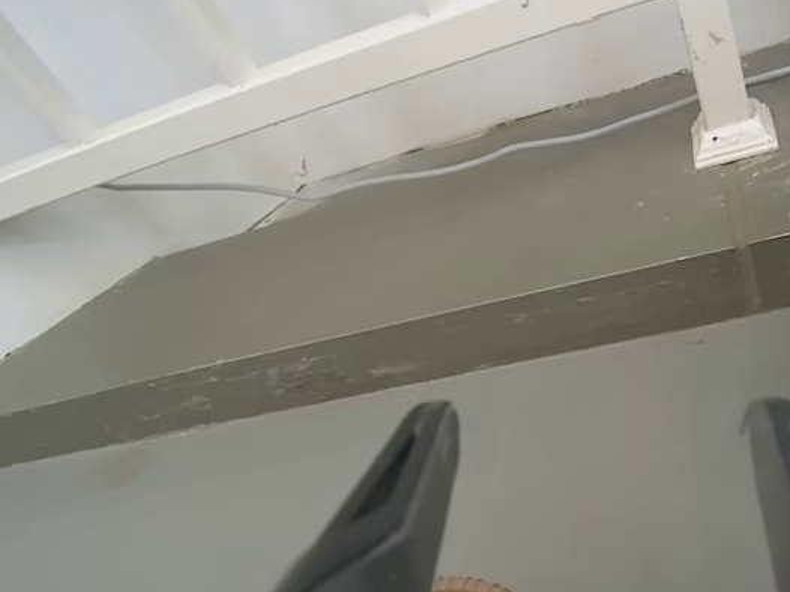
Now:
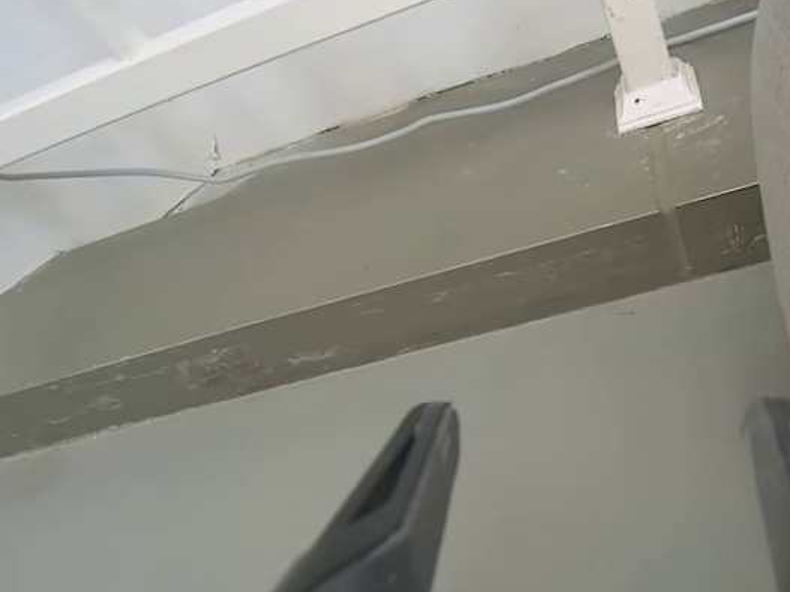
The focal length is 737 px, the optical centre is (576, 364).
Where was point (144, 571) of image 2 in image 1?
[228, 563]
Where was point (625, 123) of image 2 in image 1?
[702, 160]
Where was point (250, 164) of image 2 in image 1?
[335, 182]
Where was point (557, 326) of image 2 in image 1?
[629, 351]
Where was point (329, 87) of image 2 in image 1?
[414, 113]
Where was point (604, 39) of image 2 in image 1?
[682, 75]
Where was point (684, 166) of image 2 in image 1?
[759, 203]
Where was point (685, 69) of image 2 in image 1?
[762, 110]
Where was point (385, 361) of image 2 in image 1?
[461, 376]
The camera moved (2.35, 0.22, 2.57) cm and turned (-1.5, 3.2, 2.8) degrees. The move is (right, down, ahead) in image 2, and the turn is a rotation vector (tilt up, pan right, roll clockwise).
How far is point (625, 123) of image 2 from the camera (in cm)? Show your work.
In image 1: (702, 160)
Lens distortion: small
Without the rotation = (702, 160) rotated by (1.5, -3.2, -2.8) degrees = (650, 136)
Disparity in x = 650 - 625 = 25 px
Pixels from centre = 650 - 576 = 74 px
Depth = (focal length × move right - pixels from centre × move ahead) / disparity = (737 × 2.35 - 74 × 2.57) / 25 = (1731.95 - 190.18) / 25 = 1541.77 / 25 = 61.7 cm
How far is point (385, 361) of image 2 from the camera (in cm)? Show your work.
In image 1: (461, 376)
Lens distortion: small
Without the rotation = (461, 376) rotated by (1.5, -3.2, -2.8) degrees = (419, 363)
Disparity in x = 419 - 385 = 34 px
Pixels from centre = 419 - 576 = -157 px
Depth = (focal length × move right - pixels from centre × move ahead) / disparity = (737 × 2.35 - (-157) × 2.57) / 34 = (1731.95 - (-403.49)) / 34 = 2135.44 / 34 = 62.8 cm
